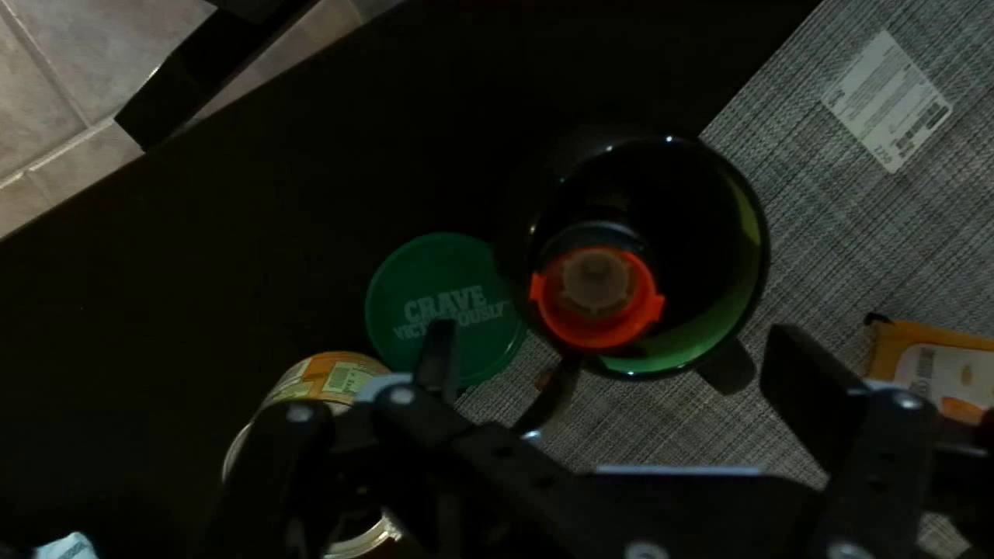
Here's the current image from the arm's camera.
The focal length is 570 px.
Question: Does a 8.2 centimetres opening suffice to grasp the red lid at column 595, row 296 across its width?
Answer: yes

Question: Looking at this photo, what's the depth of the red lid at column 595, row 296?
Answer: 19.7 centimetres

